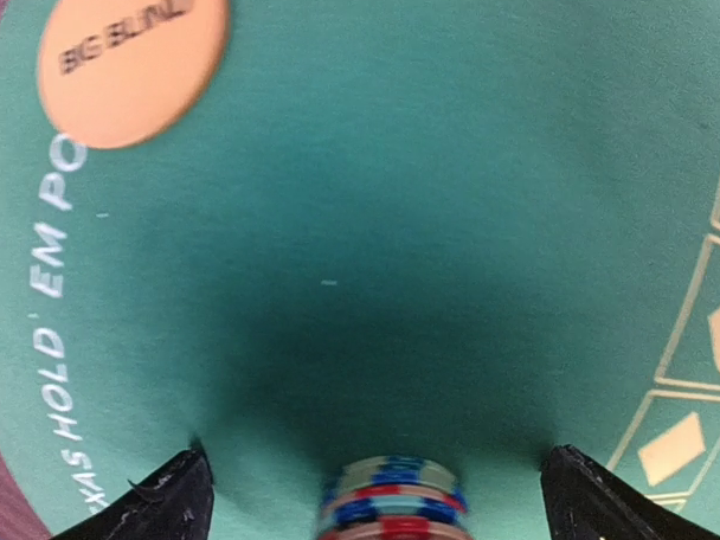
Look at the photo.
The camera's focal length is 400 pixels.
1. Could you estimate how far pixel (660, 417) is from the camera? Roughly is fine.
I'd say 9 cm.
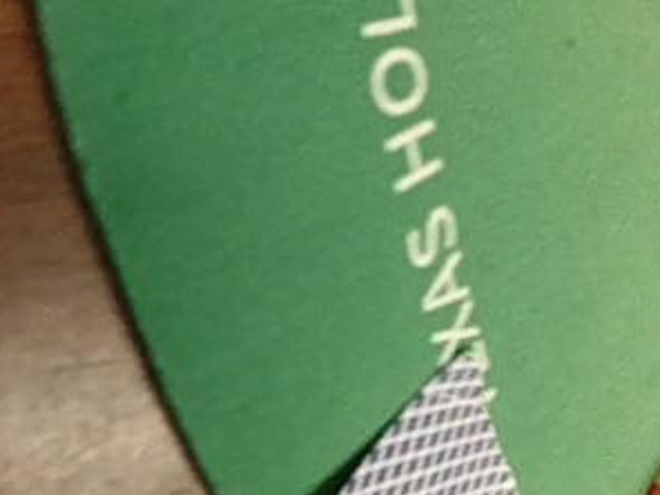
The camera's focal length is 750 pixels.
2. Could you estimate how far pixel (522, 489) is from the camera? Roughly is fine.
I'd say 15 cm.
